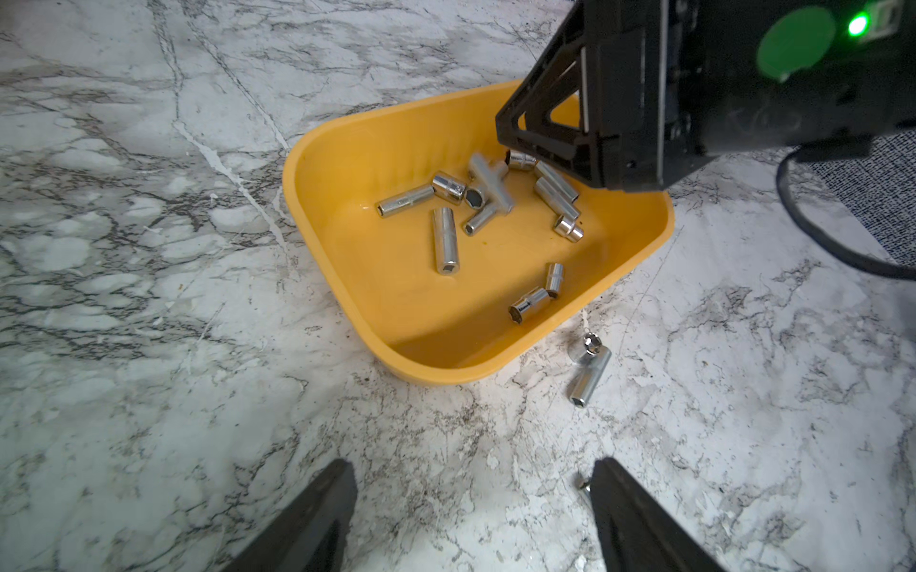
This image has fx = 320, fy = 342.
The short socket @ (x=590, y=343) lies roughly 149mm from the fingertips.
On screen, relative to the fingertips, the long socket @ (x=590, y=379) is higher.
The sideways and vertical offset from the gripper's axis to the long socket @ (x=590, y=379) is 82mm right and 59mm down.
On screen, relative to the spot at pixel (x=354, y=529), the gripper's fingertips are higher.
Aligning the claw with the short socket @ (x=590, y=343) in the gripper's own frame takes 83mm right and 40mm down.
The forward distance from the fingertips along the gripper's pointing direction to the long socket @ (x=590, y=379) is 104mm.
